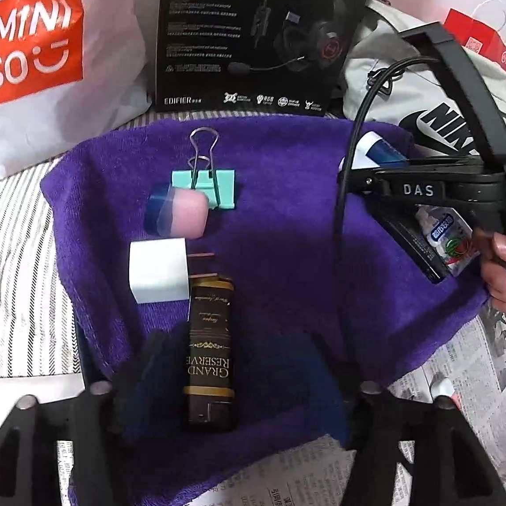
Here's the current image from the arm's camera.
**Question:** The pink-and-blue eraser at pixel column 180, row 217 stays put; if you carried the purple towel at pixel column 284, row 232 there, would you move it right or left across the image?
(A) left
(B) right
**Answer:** A

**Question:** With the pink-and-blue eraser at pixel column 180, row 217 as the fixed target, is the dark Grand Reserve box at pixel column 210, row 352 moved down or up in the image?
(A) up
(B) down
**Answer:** A

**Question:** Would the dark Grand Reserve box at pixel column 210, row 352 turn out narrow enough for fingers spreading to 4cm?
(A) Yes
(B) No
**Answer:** A

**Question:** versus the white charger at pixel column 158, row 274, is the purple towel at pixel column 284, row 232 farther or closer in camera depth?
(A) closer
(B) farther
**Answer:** B

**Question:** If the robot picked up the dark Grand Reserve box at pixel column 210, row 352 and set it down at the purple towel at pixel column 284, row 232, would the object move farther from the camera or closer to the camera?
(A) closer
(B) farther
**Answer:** B

